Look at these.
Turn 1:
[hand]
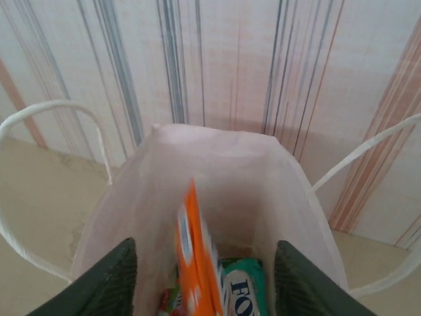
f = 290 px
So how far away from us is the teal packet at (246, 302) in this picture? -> 0.316 meters.
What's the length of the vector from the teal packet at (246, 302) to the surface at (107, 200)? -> 0.196 meters.
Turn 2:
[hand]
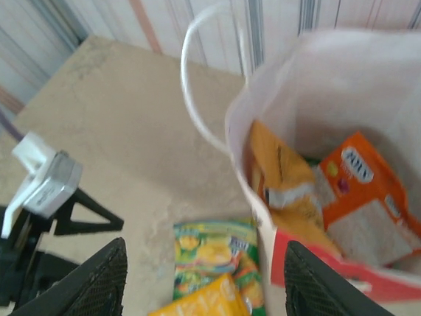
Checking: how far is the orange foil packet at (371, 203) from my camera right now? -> 0.309 meters.
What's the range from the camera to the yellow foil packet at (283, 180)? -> 0.289 meters.
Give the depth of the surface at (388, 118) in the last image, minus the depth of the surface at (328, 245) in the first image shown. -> 0.118 meters.
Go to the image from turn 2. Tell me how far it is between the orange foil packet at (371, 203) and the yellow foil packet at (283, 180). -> 0.104 meters.
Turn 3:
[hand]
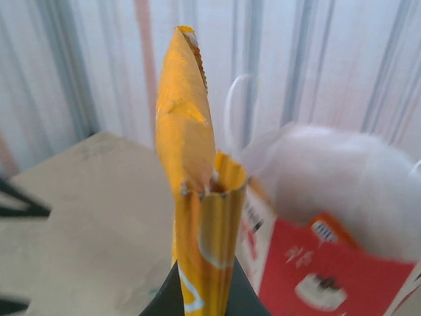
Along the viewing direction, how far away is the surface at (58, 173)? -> 0.746 meters.
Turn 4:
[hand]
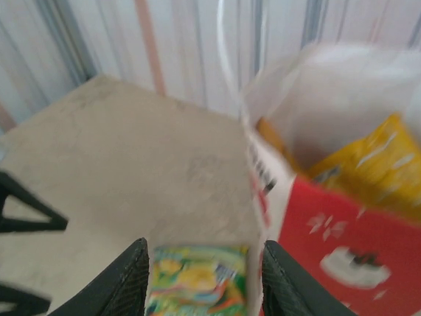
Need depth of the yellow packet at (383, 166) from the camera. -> 0.270 meters.
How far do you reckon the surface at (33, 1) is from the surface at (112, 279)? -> 0.840 meters.
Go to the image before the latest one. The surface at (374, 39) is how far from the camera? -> 0.415 meters.
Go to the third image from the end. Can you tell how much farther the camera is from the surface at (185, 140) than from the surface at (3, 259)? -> 0.336 meters.
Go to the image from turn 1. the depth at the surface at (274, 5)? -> 0.283 meters.
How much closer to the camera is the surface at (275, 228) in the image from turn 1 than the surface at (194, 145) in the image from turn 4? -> 0.303 meters.
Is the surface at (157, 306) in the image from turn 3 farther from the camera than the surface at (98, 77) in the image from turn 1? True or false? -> False.
